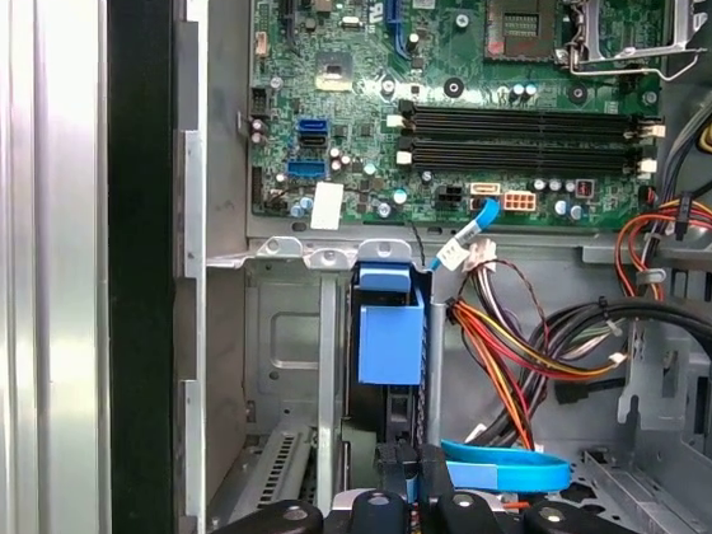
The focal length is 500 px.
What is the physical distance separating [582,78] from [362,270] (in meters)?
0.227

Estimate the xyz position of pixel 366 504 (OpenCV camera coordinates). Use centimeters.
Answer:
(0.2, 5.2, 11.0)

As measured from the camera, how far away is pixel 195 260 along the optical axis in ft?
0.523

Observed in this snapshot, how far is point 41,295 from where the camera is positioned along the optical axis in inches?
13.31

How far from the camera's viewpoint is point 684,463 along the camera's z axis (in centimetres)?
26.9

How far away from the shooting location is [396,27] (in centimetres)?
30.4

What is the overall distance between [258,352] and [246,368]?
0.52 inches

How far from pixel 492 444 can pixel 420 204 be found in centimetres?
14.5

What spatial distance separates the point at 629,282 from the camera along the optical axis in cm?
29.7

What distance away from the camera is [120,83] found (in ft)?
0.494

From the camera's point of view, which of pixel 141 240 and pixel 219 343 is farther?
pixel 219 343

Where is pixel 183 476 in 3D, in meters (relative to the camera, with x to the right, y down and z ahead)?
(-0.055, 0.067, 0.163)

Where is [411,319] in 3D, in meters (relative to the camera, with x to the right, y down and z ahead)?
(0.019, 0.018, 0.170)

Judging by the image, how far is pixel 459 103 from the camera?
30.7cm

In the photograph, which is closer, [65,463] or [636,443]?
[636,443]

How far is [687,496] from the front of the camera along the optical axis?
0.873 feet

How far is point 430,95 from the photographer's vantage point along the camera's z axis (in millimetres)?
307

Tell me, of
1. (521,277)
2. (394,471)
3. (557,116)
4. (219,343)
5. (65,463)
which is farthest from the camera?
(65,463)

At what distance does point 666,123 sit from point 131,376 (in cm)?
33.5

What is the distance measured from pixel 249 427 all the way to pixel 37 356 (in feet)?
0.495

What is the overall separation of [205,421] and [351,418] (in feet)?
0.160

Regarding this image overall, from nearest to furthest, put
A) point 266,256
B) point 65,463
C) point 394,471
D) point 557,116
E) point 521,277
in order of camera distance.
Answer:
point 394,471 → point 266,256 → point 557,116 → point 521,277 → point 65,463

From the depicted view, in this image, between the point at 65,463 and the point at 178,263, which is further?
the point at 65,463
